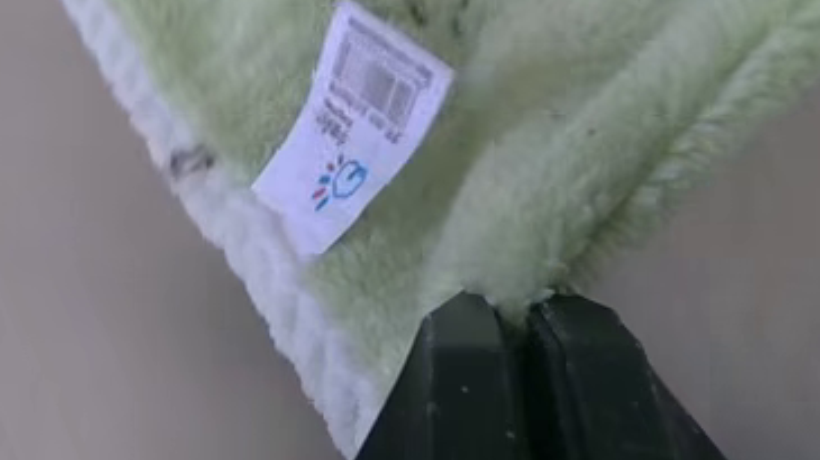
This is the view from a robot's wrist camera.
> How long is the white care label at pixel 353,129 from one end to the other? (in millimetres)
Around 35 millimetres.
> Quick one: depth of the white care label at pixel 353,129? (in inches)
Around 5 inches.
